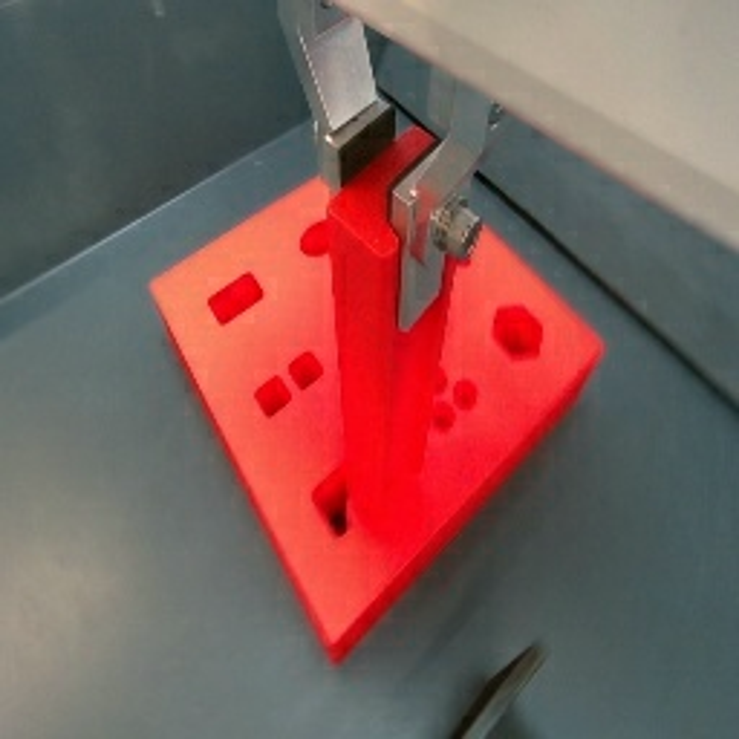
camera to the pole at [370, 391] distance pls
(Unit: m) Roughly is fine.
0.16

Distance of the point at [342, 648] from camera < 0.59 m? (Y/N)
Y

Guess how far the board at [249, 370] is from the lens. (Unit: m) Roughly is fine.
0.29

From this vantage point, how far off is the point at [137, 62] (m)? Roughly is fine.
0.38

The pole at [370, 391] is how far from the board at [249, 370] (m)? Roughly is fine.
0.15

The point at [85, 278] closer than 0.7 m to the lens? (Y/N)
Y

